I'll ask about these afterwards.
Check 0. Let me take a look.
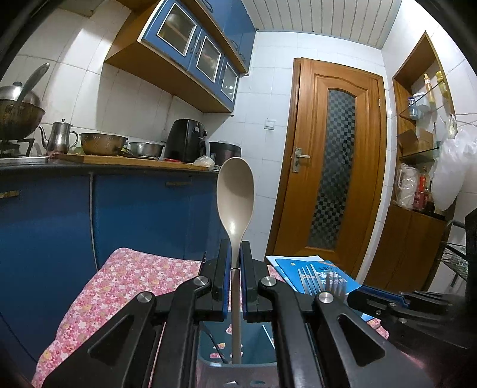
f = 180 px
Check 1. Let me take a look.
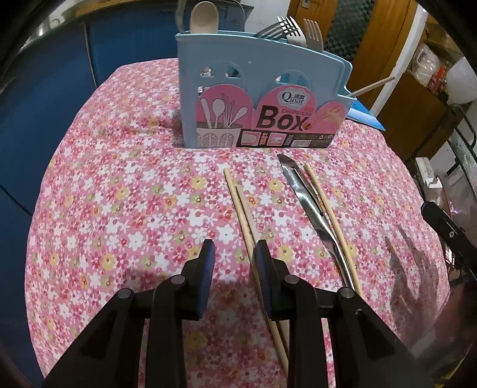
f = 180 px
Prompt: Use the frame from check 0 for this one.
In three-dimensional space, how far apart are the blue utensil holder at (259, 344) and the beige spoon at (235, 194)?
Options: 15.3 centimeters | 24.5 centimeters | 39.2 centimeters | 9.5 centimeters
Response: 15.3 centimeters

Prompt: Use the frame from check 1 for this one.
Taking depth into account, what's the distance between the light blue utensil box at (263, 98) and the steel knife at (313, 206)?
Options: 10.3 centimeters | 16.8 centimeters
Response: 10.3 centimeters

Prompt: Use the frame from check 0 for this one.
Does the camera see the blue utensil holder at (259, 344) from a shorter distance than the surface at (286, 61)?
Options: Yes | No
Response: Yes

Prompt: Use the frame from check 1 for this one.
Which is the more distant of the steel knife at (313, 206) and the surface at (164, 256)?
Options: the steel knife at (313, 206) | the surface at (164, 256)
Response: the steel knife at (313, 206)

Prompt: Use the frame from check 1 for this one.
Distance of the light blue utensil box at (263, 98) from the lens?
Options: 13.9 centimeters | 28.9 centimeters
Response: 13.9 centimeters

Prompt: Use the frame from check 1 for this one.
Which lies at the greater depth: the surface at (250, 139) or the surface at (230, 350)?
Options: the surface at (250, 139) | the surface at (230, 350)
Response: the surface at (250, 139)

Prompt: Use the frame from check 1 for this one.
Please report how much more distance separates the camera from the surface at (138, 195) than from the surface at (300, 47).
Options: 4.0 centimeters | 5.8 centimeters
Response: 4.0 centimeters

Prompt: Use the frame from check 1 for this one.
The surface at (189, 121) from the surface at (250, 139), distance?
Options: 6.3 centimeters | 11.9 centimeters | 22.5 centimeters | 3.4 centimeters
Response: 6.3 centimeters

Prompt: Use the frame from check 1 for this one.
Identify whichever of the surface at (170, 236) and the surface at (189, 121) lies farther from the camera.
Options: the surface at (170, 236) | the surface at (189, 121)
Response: the surface at (189, 121)

